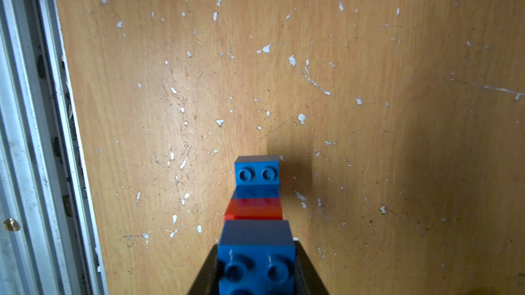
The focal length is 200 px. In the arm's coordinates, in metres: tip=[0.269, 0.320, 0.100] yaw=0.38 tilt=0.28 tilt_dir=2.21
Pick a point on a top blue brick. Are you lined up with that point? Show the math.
Top blue brick: pixel (256, 169)
Spot straight below the gripper: (251, 254)
Gap right in the image ≈ 0.001 m
Gap up in the image ≈ 0.027 m
Image right, in the arm's axes = (cos(yaw), sin(yaw)) = (cos(0.38), sin(0.38)) = (0.929, 0.371)
Image up, in the arm's axes = (-sin(yaw), cos(yaw)) = (-0.371, 0.929)
Move = gap right · image right + gap up · image up = 0.001 · (0.929, 0.371) + 0.027 · (-0.371, 0.929) = (-0.009, 0.025) m
Target = tip + move = (0.269, 0.320) + (-0.009, 0.025) = (0.260, 0.345) m
Distance to move = √((-0.009)² + 0.025²) = 0.027 m
Lined up (within 0.02 m)? 0.027 ≥ 0.02, so no
